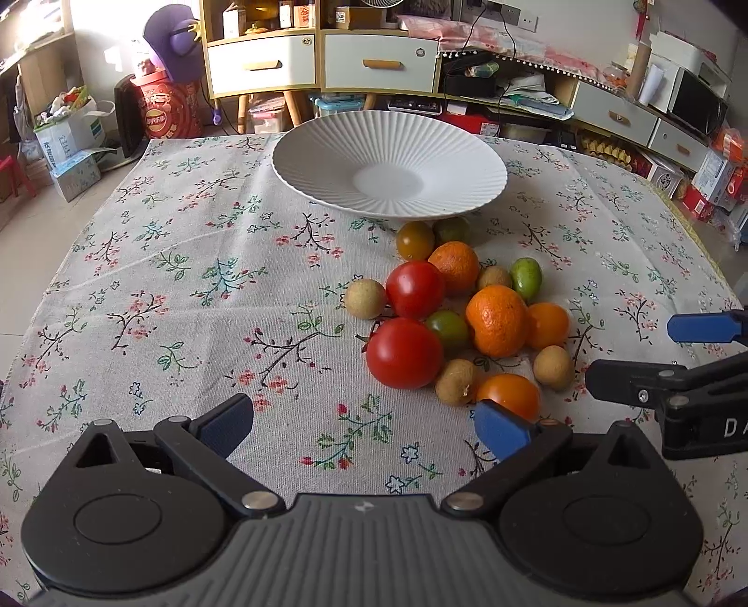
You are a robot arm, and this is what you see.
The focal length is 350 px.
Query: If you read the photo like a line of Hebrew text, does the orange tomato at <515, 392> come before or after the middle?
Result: before
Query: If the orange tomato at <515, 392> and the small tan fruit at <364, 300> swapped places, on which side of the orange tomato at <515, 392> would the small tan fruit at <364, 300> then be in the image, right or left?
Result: right
